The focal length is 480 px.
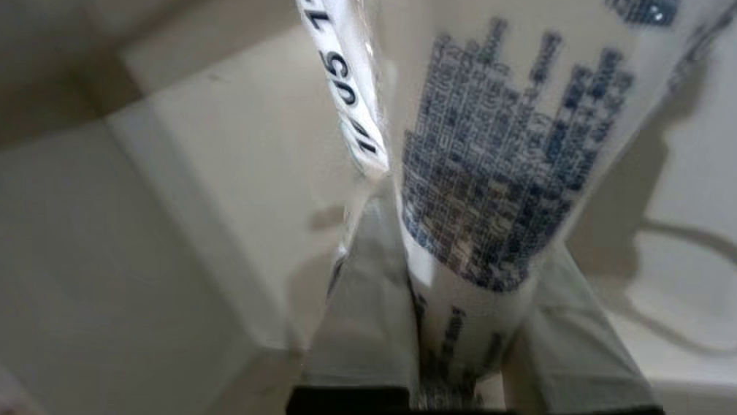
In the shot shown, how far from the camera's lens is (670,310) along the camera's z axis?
0.230m

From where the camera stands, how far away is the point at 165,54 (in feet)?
1.057

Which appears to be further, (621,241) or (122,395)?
(122,395)

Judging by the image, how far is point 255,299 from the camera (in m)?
0.412

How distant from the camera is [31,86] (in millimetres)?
343

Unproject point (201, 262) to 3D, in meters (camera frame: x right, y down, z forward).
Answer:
(-0.143, 0.048, 0.426)

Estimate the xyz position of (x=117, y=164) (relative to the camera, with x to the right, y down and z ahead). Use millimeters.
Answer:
(-192, -33, 384)

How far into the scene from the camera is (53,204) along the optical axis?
0.345 m

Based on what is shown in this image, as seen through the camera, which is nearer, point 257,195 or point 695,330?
point 695,330

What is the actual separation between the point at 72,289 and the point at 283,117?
0.195m

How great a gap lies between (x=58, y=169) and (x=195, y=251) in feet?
0.388

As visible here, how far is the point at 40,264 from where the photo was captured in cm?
33.3

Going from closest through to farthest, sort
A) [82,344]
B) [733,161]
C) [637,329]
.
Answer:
[733,161] → [637,329] → [82,344]

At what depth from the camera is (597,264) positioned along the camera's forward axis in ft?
0.783

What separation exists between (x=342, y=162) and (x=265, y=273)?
140 millimetres

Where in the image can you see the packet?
(508,162)

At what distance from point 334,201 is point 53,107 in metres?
0.214

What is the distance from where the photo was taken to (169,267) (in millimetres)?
404
